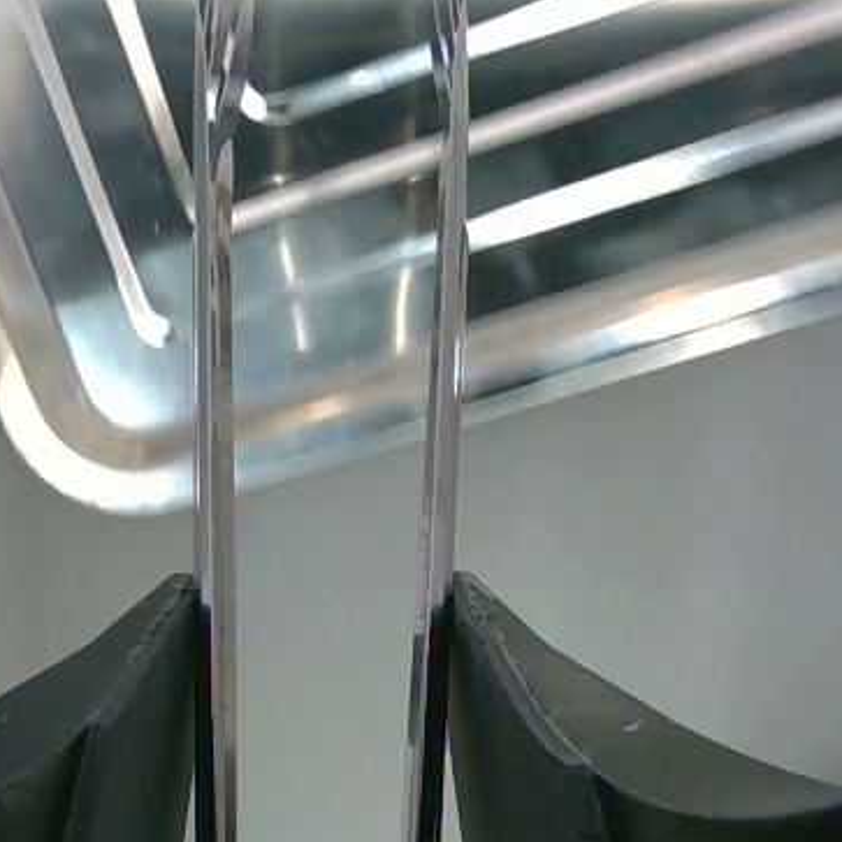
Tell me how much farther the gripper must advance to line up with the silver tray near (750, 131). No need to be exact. 13 cm
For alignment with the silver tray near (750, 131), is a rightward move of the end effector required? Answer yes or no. yes
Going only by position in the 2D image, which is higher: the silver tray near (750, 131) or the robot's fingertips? the silver tray near (750, 131)
